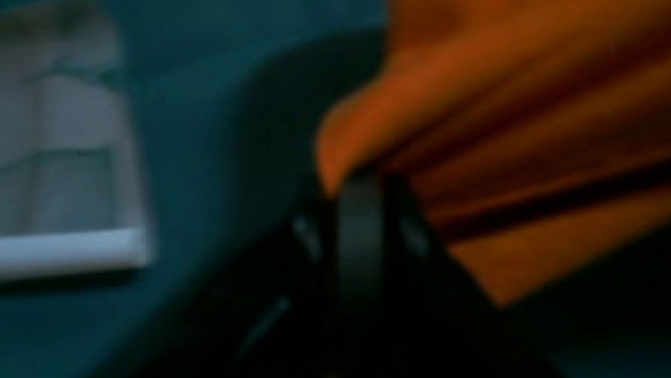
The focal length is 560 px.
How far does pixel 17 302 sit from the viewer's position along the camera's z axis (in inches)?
8.97

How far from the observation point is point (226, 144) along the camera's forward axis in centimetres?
21.4

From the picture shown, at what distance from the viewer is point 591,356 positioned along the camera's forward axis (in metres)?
0.172

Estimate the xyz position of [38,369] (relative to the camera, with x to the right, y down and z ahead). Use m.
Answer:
(-0.118, 0.072, 0.220)

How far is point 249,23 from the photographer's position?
219 millimetres

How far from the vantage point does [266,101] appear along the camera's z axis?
21.3 centimetres

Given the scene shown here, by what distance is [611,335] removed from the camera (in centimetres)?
17.2

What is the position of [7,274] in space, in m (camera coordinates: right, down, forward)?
(-0.126, 0.034, 0.219)

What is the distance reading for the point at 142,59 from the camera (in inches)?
8.96

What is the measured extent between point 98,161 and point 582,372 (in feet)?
0.632

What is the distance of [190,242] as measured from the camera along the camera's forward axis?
21.3cm

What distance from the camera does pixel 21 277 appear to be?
229mm

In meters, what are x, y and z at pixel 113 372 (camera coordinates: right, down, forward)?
(-0.085, 0.071, 0.213)

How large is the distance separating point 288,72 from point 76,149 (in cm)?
9.1
